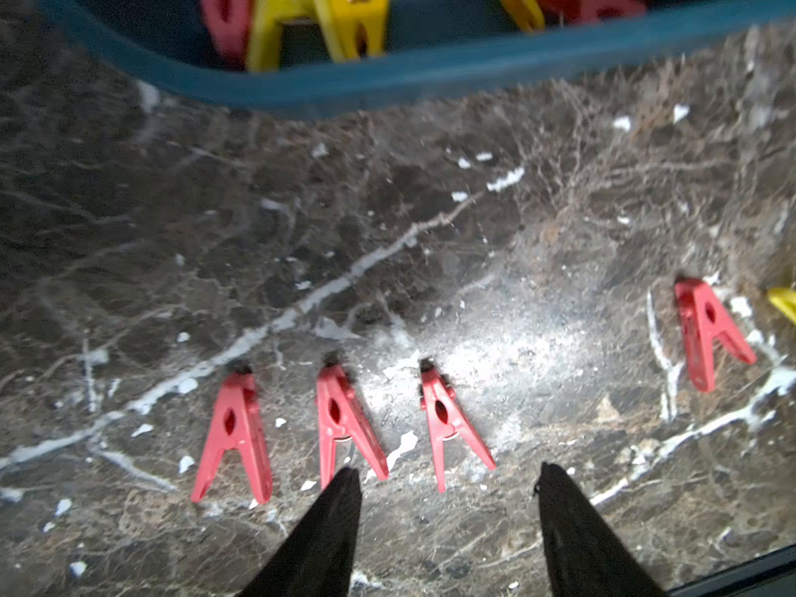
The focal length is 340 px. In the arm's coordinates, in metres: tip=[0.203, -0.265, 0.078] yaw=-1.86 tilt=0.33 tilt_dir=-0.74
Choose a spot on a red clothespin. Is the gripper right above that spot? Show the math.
Red clothespin: at (235, 432)
Spot straight below the gripper: (426, 389)
Gap right in the image: about -0.081 m
Gap up in the image: about -0.012 m
Image right, in the arm's axes = (cos(yaw), sin(yaw)) = (cos(-1.86), sin(-1.86)) = (-0.285, -0.958)
Image up, in the arm's axes = (-sin(yaw), cos(yaw)) = (0.958, -0.285)
Move = gap right * image right + gap up * image up = -0.081 * (-0.285, -0.958) + (-0.012) * (0.958, -0.285) = (0.012, 0.081) m
New position = tip + move = (0.203, -0.265) + (0.012, 0.081) = (0.215, -0.184) m
Length of the move = sqrt(0.012^2 + 0.081^2) = 0.082 m
Lined up (within 0.02 m)? 0.082 >= 0.02, so no
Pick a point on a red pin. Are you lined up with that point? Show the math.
Red pin: at (447, 421)
Spot straight below the gripper: (426, 389)
Gap right in the image: about 0.009 m
Gap up in the image: about -0.016 m
Image right, in the arm's axes = (cos(yaw), sin(yaw)) = (cos(-1.86), sin(-1.86)) = (-0.285, -0.958)
Image up, in the arm's axes = (-sin(yaw), cos(yaw)) = (0.958, -0.285)
Move = gap right * image right + gap up * image up = 0.009 * (-0.285, -0.958) + (-0.016) * (0.958, -0.285) = (-0.018, -0.004) m
New position = tip + move = (0.203, -0.265) + (-0.018, -0.004) = (0.185, -0.269) m
Length of the move = sqrt((-0.018)^2 + (-0.004)^2) = 0.018 m
Lined up (within 0.02 m)? 0.018 < 0.02, so yes
